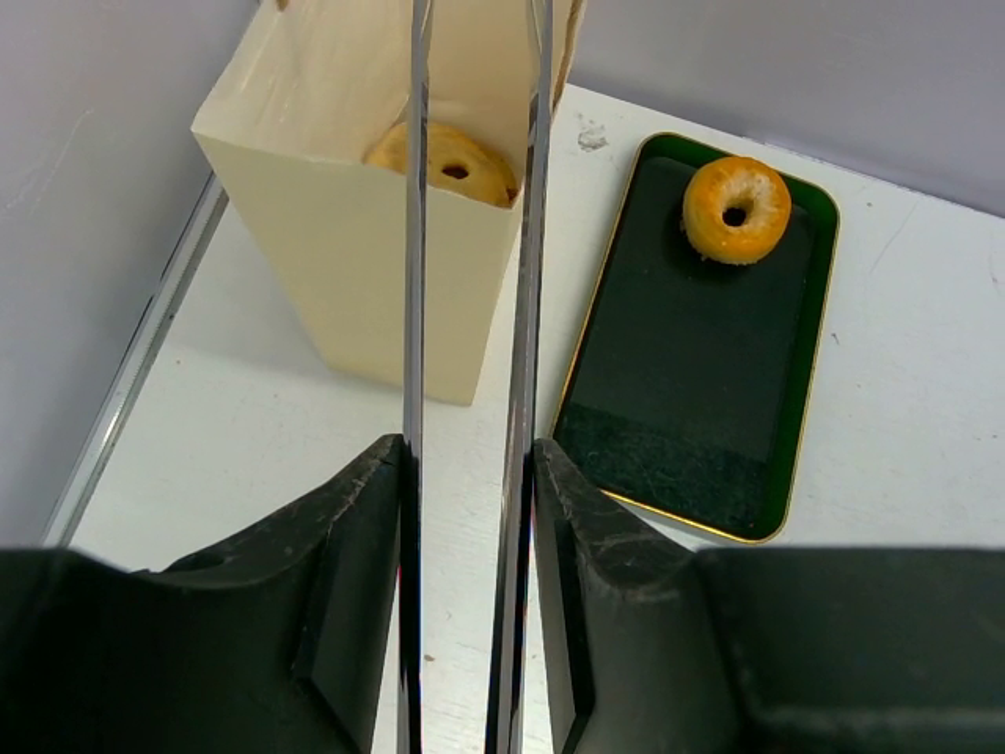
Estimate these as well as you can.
[request] Which direction, left or right, would you tug the tan pastry at (738,203) to get it farther from the middle of the image?
a) left b) right
[reply] b) right
[request] If this photo were mirrored side-to-side, on which side of centre would the tan pastry at (738,203) be: left or right?
a) right b) left
[reply] b) left
